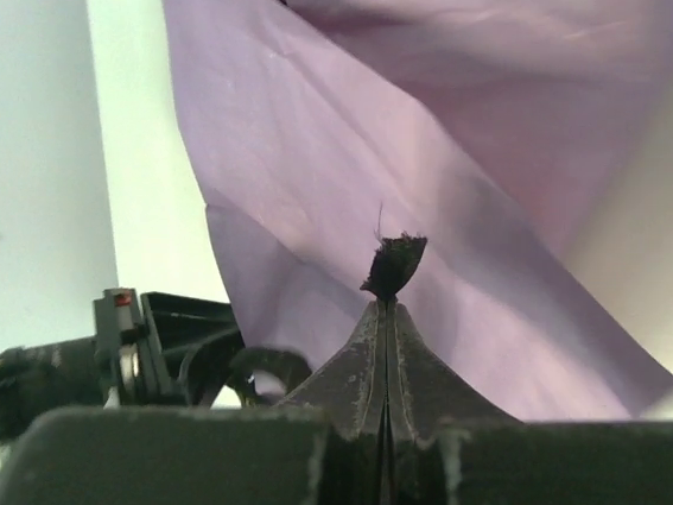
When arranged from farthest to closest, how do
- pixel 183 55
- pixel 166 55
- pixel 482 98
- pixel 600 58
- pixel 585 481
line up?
1. pixel 166 55
2. pixel 183 55
3. pixel 482 98
4. pixel 600 58
5. pixel 585 481

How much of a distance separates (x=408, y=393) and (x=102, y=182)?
68.8 cm

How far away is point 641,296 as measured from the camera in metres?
0.152

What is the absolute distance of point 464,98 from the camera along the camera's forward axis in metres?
0.168

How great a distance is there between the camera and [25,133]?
0.621 meters

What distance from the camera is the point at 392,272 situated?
0.138 m

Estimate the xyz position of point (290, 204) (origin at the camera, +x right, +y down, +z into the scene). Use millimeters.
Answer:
(-20, -21, 228)

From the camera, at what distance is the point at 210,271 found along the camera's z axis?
0.427 meters

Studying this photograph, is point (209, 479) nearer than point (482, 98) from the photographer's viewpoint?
Yes

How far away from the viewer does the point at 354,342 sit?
11.1cm

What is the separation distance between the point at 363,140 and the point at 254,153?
62 millimetres

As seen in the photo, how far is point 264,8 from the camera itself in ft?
0.613

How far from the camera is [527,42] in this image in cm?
14.9

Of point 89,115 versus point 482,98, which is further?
point 89,115

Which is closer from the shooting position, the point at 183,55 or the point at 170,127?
the point at 183,55

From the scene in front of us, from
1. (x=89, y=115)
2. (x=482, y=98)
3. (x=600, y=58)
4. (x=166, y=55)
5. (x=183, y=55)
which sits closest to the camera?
(x=600, y=58)

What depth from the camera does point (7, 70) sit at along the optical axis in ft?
1.936

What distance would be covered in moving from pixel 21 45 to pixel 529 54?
61.4cm

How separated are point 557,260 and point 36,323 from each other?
719 mm

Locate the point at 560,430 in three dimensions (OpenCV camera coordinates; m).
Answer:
(0.014, 0.011, 0.031)

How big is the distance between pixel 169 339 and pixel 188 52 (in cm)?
14.2

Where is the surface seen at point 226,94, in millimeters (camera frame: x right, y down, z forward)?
(-46, -67, 222)

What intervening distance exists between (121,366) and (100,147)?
51.1 cm
